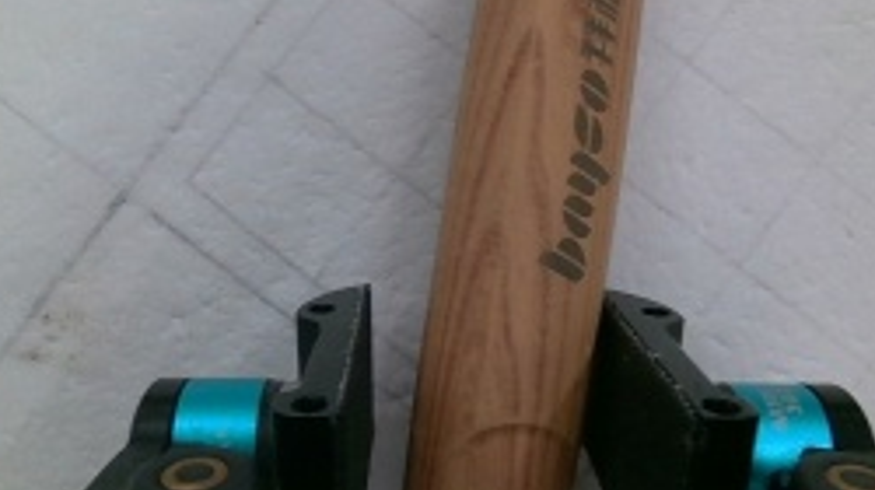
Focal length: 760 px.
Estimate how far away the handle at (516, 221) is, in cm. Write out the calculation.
True span ≈ 2.0 cm
Edge pixels: (446, 211), (612, 236)
Span in the image = √((612 − 446)² + (236 − 211)²) = 168 px
Depth = focal length × true span ÷ span in the image = 760 × 2.0 ÷ 168 = 9.0 cm
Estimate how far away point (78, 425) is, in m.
0.11
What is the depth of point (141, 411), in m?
0.08
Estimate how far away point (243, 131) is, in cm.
11.0
